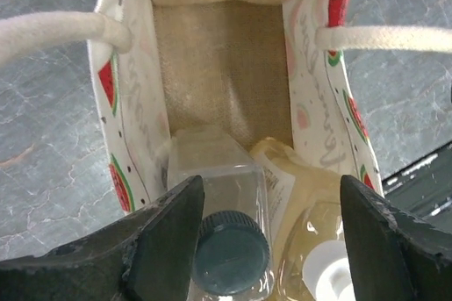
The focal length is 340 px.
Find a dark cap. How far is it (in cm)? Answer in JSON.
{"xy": [231, 260], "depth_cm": 14.2}
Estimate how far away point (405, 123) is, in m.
0.36
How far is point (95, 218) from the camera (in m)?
0.30
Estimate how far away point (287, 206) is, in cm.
19.7
